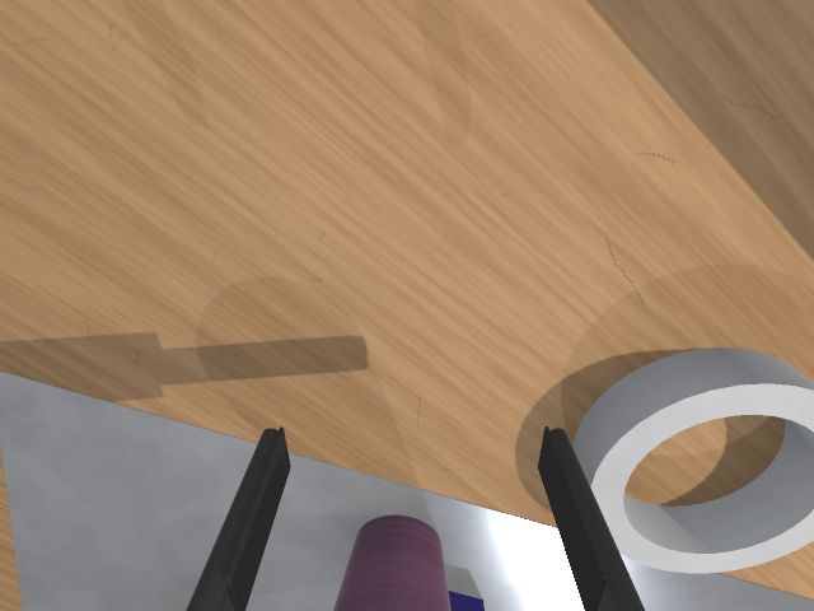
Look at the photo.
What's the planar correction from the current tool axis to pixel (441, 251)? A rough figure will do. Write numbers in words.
right one centimetre / up four centimetres
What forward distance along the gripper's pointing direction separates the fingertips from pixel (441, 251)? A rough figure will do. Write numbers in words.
six centimetres
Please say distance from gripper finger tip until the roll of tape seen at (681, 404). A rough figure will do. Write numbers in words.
ten centimetres
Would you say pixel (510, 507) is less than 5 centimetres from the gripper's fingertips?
nope
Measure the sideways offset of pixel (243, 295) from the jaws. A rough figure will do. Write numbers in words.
left seven centimetres
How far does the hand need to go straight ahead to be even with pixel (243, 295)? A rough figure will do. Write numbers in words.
six centimetres
